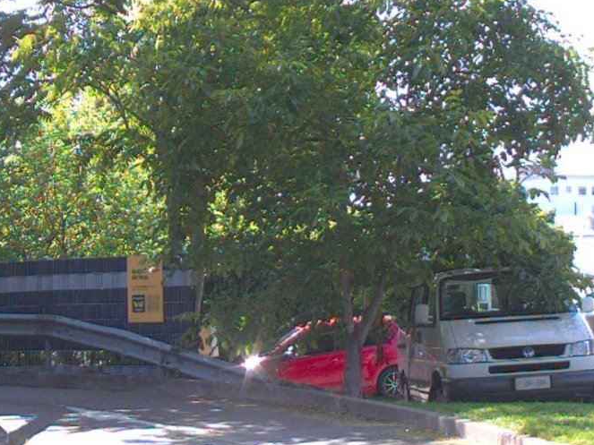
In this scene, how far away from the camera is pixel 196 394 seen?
17334 mm

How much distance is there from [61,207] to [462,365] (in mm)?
10696

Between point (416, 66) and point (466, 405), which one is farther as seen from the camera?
point (416, 66)

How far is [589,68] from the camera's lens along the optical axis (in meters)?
18.8

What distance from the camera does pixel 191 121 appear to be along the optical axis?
53.3ft

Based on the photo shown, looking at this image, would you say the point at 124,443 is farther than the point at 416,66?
No

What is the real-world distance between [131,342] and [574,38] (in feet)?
22.1

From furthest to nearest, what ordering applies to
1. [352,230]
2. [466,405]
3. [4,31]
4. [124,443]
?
[4,31], [352,230], [466,405], [124,443]

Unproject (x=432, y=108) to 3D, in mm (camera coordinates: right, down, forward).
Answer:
(1666, -1339, 18000)

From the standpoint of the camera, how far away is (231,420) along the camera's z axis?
14.8m

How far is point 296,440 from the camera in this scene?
1302 centimetres

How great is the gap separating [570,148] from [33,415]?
7.53 meters

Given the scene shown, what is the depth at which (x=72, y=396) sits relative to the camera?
700 inches

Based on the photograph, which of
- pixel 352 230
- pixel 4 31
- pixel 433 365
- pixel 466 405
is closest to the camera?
pixel 466 405

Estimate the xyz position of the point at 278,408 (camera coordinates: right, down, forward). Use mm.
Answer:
(-206, 1936, 15767)

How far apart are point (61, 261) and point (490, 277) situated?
945cm

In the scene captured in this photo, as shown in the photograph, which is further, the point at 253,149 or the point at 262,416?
the point at 253,149

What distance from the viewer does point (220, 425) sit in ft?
46.9

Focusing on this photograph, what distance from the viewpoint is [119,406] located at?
1653cm

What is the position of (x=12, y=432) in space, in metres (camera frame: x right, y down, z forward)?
(-2.86, 2.01, 14.46)

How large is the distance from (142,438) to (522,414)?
139 inches

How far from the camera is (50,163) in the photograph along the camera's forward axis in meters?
25.1

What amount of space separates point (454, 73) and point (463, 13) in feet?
4.18
